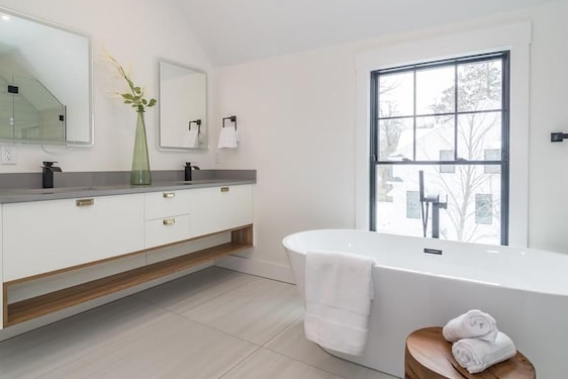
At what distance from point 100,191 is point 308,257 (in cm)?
135

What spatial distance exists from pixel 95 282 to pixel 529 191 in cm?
310

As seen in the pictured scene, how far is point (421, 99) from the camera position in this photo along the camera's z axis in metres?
2.72

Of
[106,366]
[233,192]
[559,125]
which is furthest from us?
[233,192]

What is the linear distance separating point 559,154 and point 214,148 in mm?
2971

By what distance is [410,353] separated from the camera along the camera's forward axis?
1.29 m

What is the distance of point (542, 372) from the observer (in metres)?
1.44

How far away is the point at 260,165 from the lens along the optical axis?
344 centimetres

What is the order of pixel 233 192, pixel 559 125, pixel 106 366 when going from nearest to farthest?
pixel 106 366
pixel 559 125
pixel 233 192

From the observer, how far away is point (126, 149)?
2820 mm

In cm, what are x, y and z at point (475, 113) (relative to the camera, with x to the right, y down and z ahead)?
(141, -56, 251)

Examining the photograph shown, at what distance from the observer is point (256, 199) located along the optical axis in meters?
3.50

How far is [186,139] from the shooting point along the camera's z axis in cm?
337

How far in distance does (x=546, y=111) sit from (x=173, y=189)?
2639 mm

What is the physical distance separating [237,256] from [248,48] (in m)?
2.16

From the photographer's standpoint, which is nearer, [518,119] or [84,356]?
[84,356]

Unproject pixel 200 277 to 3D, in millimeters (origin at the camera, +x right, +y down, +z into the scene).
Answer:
(-849, 893, 3387)

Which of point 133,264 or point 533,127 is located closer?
point 533,127

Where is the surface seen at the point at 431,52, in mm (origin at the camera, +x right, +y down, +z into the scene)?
(1103, -1033, 2557)

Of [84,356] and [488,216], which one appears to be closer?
[84,356]

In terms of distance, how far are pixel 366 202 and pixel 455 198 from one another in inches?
26.3

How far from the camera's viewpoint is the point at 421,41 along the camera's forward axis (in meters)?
2.59

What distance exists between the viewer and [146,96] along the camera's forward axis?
2.98 meters
